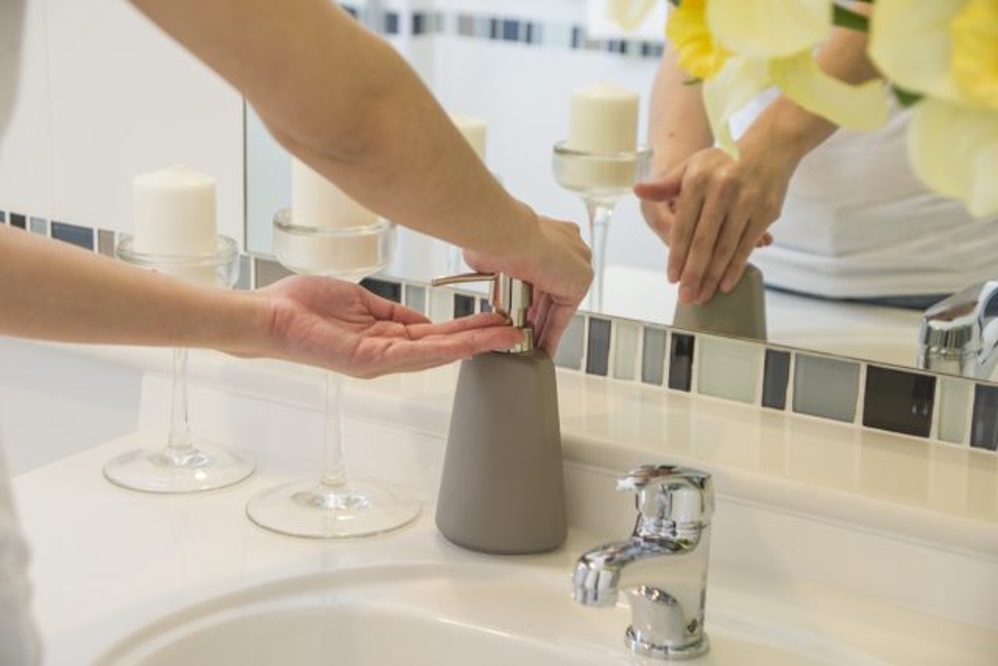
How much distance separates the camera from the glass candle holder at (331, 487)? 1.52 metres.
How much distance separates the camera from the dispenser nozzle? 1.41 metres.
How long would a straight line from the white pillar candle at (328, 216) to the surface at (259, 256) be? 0.24 metres.
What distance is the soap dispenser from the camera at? 1.41 metres.
